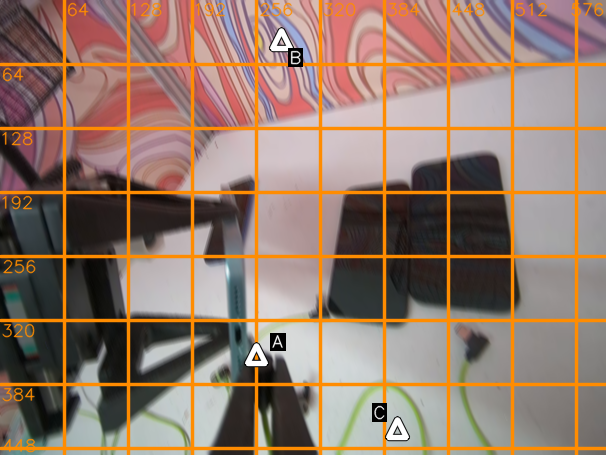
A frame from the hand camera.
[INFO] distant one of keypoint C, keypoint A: Keypoint C.
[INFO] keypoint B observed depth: 43.6 centimeters.
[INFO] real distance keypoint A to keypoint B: 48.8 centimeters.
